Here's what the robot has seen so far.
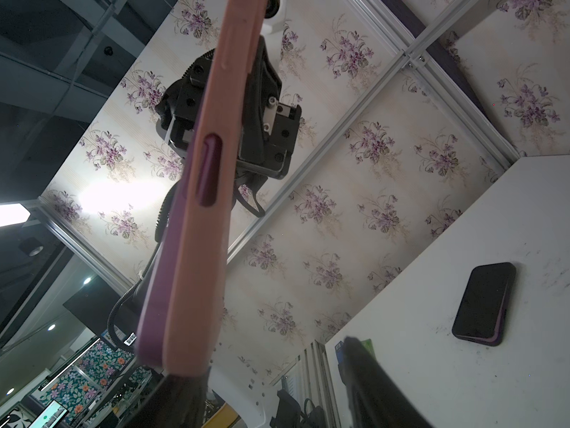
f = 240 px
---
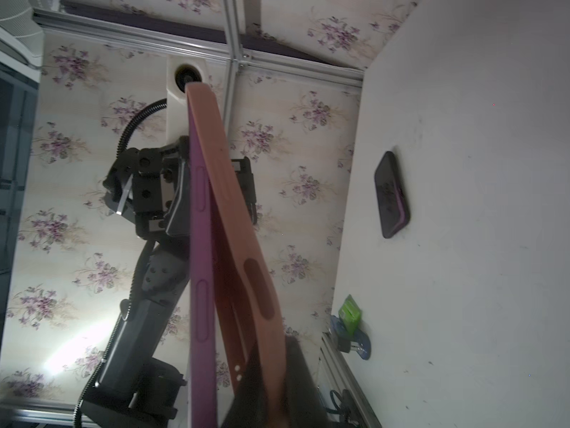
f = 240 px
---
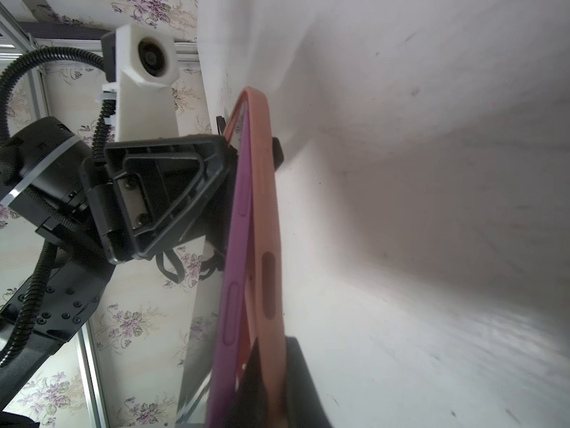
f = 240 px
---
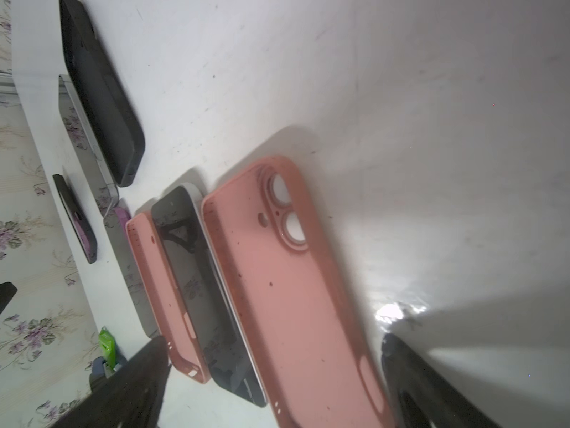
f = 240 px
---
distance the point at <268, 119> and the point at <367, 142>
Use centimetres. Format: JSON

{"result_cm": 4.6}

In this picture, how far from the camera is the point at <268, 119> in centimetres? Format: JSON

{"result_cm": 10.8}

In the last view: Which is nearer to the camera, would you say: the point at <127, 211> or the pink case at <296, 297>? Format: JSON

{"result": "pink case at <296, 297>"}

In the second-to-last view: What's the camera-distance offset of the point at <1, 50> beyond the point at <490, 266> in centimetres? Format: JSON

{"result_cm": 41.5}

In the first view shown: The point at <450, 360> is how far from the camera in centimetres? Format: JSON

{"result_cm": 43.2}

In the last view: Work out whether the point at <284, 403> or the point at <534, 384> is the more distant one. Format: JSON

{"result": "point at <284, 403>"}

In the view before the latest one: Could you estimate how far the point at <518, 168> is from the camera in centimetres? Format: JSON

{"result_cm": 7.0}

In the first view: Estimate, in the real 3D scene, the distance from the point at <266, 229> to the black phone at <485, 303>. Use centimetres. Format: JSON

{"result_cm": 51.8}

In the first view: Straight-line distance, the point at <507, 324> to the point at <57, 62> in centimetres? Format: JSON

{"result_cm": 301.5}

